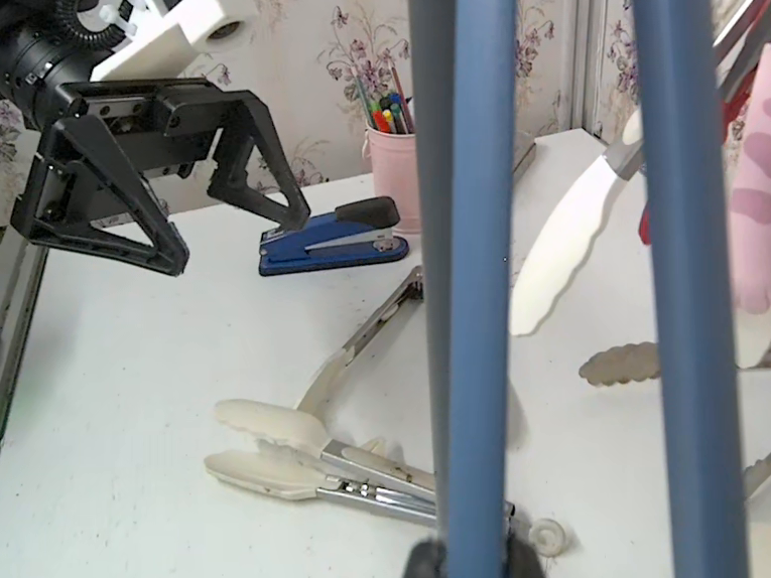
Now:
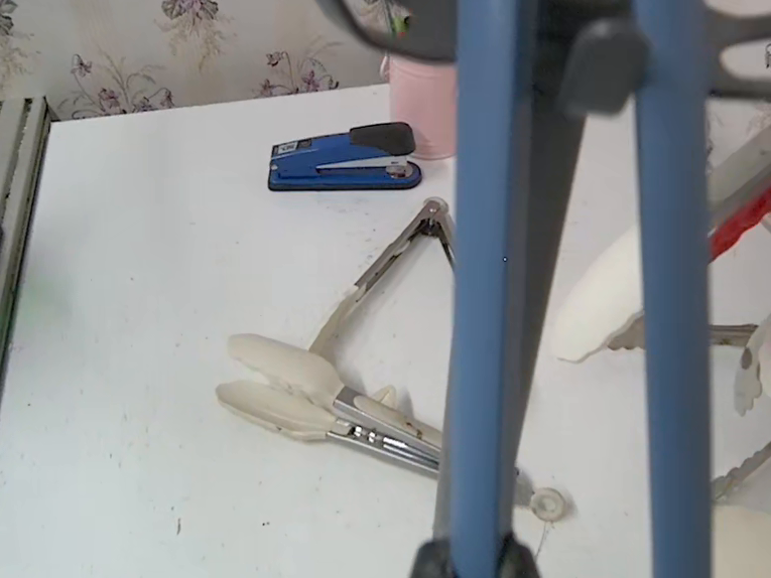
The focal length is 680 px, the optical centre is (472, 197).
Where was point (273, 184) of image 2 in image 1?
[263, 269]
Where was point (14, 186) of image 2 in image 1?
[14, 299]
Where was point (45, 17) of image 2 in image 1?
hidden
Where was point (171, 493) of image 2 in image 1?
[159, 566]
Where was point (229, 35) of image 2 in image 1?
hidden
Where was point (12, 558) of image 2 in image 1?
out of view
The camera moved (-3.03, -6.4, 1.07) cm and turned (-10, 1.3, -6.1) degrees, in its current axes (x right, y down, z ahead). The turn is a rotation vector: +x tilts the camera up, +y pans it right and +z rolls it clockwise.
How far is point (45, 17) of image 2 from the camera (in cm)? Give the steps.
Same point in image 1: hidden, so can't triangulate
Depth by eye ≈ 74.8 cm
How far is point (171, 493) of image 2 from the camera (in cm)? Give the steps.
Same point in image 1: (159, 566)
Lens distortion: small, but non-square pixels can throw off triangulation
Depth by eye ≈ 45.5 cm
